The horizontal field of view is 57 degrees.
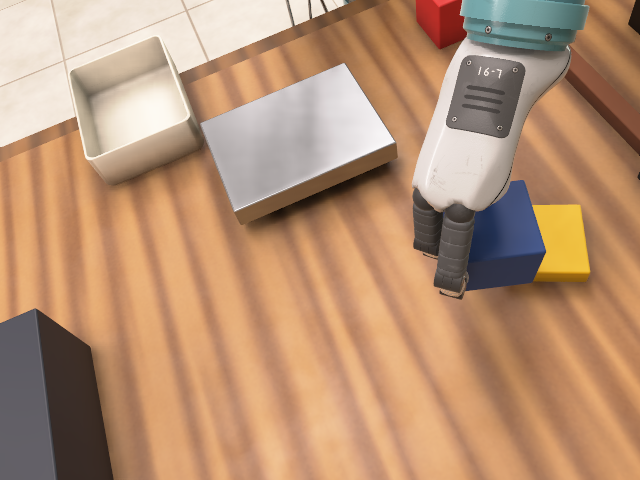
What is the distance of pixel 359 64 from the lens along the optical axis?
27.12 inches

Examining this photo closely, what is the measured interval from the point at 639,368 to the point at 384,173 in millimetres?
287

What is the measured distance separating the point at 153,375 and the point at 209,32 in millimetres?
1861

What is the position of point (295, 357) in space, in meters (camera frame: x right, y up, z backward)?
(-0.022, -0.103, -0.514)

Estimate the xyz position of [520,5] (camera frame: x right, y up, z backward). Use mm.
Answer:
(99, 116, -290)

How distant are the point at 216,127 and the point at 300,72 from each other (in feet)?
0.481

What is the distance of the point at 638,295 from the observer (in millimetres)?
488

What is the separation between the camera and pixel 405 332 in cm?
50.8

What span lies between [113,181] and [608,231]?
19.93 inches

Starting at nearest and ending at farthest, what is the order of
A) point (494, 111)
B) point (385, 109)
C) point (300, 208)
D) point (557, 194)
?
point (494, 111) < point (557, 194) < point (300, 208) < point (385, 109)

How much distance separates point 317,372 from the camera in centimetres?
50.3

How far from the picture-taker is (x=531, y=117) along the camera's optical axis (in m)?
0.604

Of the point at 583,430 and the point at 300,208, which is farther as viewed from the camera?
the point at 300,208

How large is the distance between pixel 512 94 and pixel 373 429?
28.6 centimetres

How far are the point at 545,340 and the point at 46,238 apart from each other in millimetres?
514

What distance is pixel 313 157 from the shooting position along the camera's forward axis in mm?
569

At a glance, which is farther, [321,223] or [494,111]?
[321,223]

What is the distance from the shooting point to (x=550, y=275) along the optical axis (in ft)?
1.631

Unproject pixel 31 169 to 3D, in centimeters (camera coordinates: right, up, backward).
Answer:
(-34.3, 8.4, -69.5)

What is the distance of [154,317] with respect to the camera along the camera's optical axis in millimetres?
560

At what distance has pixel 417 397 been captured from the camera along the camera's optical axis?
47.7 centimetres

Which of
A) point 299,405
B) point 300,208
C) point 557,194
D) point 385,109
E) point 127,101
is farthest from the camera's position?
point 127,101

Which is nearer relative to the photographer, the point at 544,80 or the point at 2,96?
the point at 544,80
